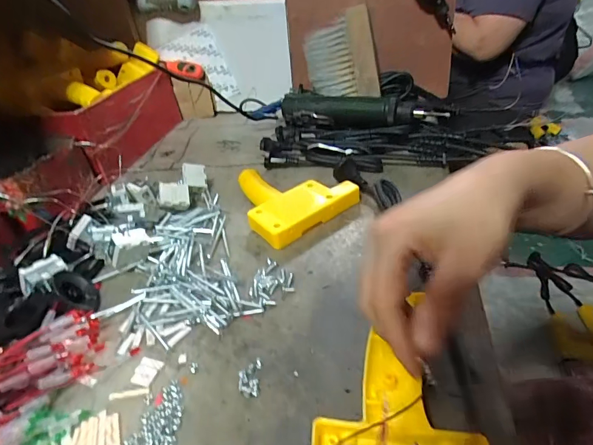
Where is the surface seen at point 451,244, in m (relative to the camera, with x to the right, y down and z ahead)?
(0.084, 0.012, 0.208)

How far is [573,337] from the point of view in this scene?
1100mm

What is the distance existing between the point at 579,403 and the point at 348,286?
0.292 meters

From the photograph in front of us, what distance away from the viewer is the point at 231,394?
11.54 inches

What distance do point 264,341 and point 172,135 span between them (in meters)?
0.541

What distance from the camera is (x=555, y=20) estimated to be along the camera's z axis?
0.972 meters

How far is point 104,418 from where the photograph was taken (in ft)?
0.949

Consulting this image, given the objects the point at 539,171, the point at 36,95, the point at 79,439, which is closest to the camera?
the point at 539,171

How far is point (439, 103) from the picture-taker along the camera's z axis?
0.676 metres

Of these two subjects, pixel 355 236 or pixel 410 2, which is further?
pixel 410 2

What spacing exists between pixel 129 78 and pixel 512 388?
75.3 centimetres

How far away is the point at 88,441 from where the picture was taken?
27.8 centimetres

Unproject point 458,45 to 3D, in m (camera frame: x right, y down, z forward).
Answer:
(0.398, -0.433, 0.929)

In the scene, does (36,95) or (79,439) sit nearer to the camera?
(79,439)

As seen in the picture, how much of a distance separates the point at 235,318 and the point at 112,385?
0.107 m

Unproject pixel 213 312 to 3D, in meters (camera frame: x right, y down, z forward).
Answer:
(-0.074, 0.081, 0.354)

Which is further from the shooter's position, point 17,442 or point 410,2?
point 410,2

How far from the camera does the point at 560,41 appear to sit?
1021 mm

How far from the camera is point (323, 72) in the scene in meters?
0.671

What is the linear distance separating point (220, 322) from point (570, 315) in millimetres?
1239

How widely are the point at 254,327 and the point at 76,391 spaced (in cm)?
14.7

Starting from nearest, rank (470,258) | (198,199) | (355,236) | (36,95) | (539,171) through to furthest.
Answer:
(470,258), (539,171), (355,236), (198,199), (36,95)

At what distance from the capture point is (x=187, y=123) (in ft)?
2.534
